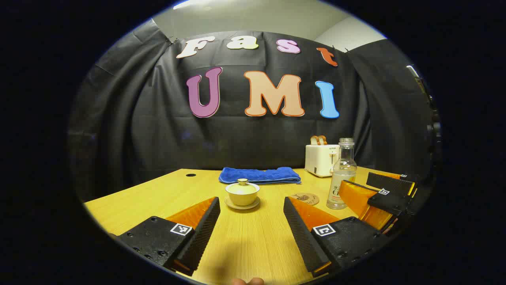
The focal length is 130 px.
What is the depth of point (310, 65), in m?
0.670
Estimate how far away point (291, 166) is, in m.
0.726
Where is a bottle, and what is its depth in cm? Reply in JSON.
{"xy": [342, 174], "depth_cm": 23.6}
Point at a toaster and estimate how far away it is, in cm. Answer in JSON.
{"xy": [321, 159], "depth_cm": 50.8}
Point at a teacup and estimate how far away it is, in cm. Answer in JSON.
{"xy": [242, 194], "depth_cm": 27.6}
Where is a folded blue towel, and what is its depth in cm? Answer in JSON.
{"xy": [259, 175], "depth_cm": 49.6}
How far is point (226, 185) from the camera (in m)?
0.486
